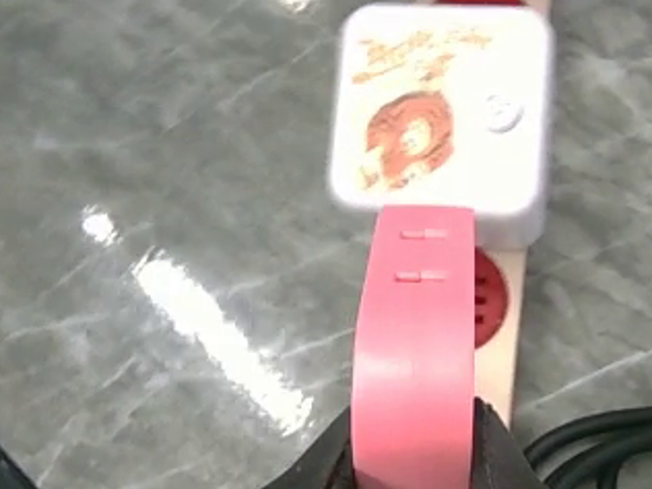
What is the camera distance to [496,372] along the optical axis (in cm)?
25.8

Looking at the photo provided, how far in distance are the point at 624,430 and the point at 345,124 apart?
14.1 centimetres

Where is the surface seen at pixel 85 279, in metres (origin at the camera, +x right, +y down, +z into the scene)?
(-0.091, 0.014, 0.327)

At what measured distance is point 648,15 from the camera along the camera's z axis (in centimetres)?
29.3

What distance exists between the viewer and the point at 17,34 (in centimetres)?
34.8

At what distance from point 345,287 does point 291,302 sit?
21mm

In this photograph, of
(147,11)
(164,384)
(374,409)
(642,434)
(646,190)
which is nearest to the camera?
(374,409)

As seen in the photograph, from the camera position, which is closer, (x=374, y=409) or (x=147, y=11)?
(x=374, y=409)

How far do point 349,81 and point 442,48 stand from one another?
26 mm

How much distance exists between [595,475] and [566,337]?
0.050 meters

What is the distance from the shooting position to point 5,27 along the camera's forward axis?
1.148ft

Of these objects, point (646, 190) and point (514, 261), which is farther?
point (646, 190)

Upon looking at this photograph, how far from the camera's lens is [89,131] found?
0.335 m

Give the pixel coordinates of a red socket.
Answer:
(483, 294)

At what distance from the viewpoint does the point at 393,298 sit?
11.7 cm

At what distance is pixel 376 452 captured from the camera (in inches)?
4.32

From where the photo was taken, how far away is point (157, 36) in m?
0.335

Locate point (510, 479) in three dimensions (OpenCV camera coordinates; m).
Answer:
(0.024, 0.031, 0.101)

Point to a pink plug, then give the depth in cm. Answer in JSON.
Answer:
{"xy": [411, 380], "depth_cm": 10.7}

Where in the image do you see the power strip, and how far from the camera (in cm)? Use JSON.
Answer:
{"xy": [502, 386], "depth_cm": 25.7}
